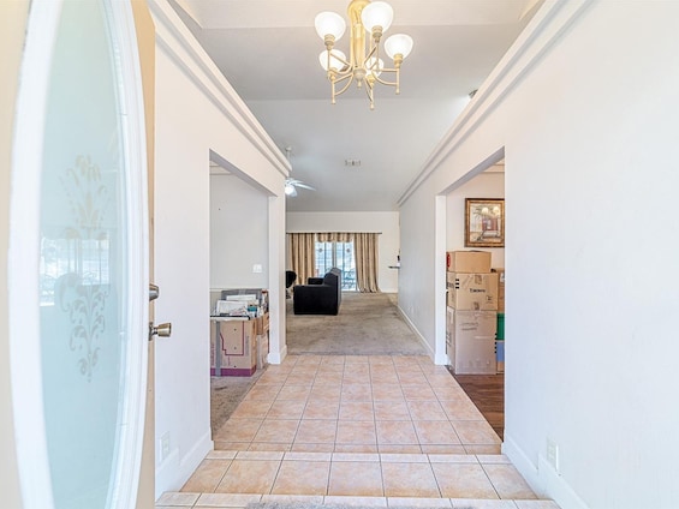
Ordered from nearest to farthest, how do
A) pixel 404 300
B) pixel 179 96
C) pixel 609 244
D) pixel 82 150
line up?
pixel 82 150 → pixel 609 244 → pixel 179 96 → pixel 404 300

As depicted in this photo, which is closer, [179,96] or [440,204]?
[179,96]

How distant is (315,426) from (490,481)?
1.23 metres

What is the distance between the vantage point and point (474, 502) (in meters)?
1.45

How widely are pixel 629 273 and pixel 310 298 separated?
19.6ft

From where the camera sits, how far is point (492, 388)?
10.5 ft

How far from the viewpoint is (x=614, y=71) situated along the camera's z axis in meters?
1.16

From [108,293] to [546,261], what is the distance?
174cm

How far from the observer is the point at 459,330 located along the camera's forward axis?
11.6ft

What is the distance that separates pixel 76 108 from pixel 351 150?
226 inches

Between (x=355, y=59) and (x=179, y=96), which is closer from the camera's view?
(x=179, y=96)

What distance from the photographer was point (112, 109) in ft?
2.79

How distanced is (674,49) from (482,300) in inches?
114

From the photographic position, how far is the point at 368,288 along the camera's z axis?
33.6ft

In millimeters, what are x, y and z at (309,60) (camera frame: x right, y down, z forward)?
(-268, -1784, 3124)

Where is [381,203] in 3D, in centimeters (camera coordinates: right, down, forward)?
(118, -141, 926)

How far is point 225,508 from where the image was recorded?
1473 millimetres

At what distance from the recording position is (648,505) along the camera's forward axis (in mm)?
1017

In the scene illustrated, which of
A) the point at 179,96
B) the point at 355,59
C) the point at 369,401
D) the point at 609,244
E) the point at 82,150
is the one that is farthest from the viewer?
the point at 369,401

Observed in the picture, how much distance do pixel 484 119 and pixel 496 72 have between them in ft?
1.17

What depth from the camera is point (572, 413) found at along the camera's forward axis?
1387 mm

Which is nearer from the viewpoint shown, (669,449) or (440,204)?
(669,449)

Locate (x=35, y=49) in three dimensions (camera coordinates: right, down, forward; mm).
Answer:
(-520, -352, 604)
